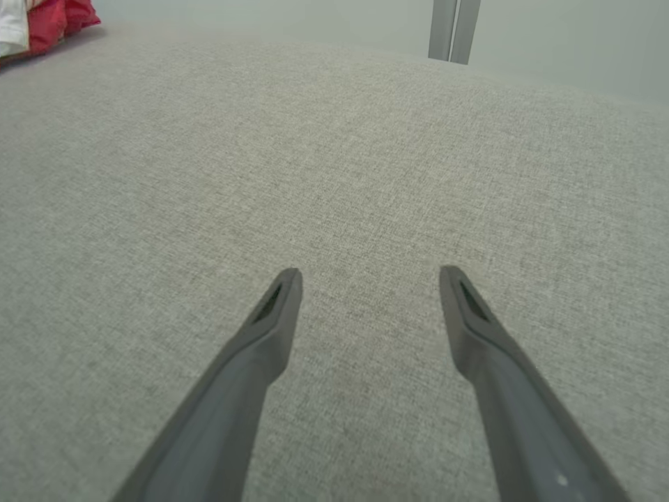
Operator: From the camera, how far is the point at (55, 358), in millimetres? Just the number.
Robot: 136
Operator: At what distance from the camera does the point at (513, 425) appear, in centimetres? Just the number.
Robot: 6.0
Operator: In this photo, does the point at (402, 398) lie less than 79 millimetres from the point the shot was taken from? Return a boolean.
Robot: false
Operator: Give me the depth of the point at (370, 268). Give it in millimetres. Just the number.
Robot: 144
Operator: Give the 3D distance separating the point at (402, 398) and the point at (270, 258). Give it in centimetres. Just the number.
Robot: 7.9
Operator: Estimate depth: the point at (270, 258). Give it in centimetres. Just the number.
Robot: 15.3
